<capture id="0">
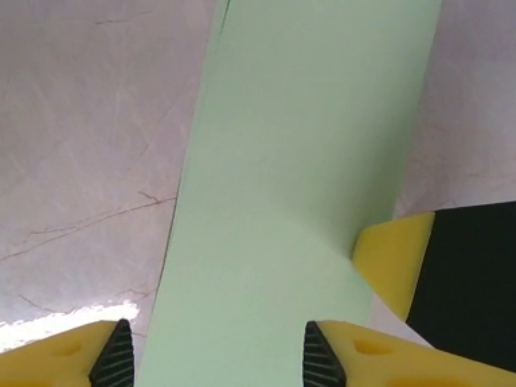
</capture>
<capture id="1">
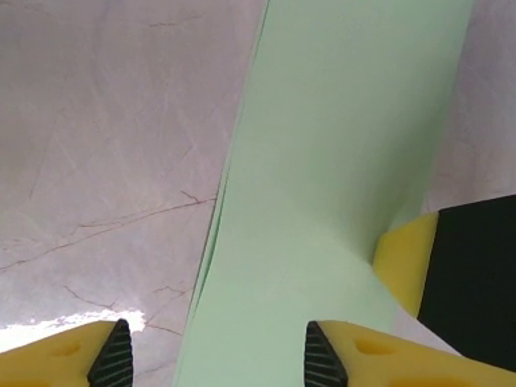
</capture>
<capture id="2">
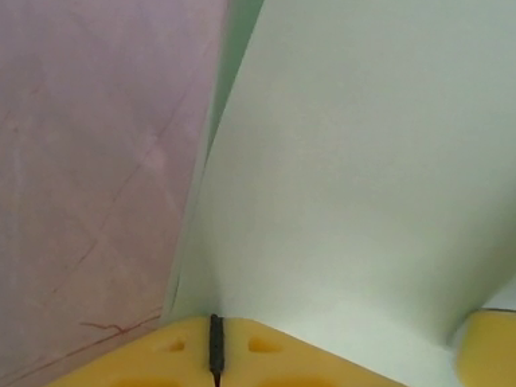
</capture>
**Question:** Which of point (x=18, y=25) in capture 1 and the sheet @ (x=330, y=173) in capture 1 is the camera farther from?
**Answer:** the sheet @ (x=330, y=173) in capture 1

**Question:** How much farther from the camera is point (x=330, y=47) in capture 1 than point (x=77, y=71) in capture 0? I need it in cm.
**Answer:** 5.1 cm

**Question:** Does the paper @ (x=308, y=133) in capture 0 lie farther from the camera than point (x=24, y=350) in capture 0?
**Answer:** yes

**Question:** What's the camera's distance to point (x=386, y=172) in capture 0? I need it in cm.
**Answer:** approx. 23.0 cm

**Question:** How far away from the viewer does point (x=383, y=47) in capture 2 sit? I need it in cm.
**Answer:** approx. 9.2 cm

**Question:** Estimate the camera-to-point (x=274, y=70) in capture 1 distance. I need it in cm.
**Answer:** approx. 16.8 cm

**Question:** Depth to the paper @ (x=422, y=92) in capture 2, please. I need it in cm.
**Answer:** approx. 10.3 cm

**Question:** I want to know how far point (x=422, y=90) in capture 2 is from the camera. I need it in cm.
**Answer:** approx. 10.3 cm

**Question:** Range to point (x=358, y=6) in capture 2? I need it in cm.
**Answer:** approx. 8.4 cm

